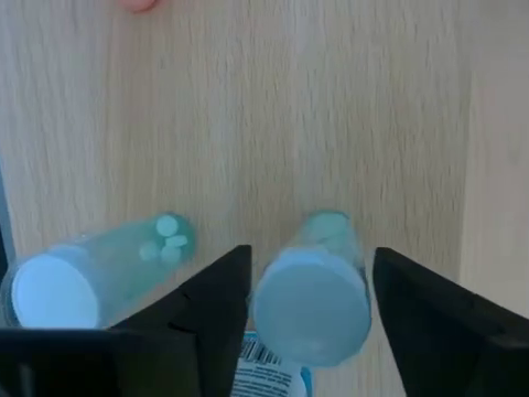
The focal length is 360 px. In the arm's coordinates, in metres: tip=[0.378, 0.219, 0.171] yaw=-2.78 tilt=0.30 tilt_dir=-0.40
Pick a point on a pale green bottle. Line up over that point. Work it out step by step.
Pale green bottle: pixel (311, 298)
Going straight down, the gripper lands at: (315, 263)
Offset right in the picture ≈ 0.003 m
Offset up in the picture ≈ 0.003 m
Picture right, in the arm's axes = (cos(yaw), sin(yaw)) = (cos(-2.78), sin(-2.78)) = (-0.935, -0.354)
Picture up, in the arm's axes = (-sin(yaw), cos(yaw)) = (0.354, -0.935)
Move = offset right · picture right + offset up · picture up = 0.003 · (-0.935, -0.354) + 0.003 · (0.354, -0.935) = (-0.002, -0.004) m
Target = tip + move = (0.378, 0.219) + (-0.002, -0.004) = (0.376, 0.215) m
Distance to move = √((-0.002)² + (-0.004)²) = 0.004 m
Lined up before moving (within 0.02 m)? 0.004 < 0.02, so yes
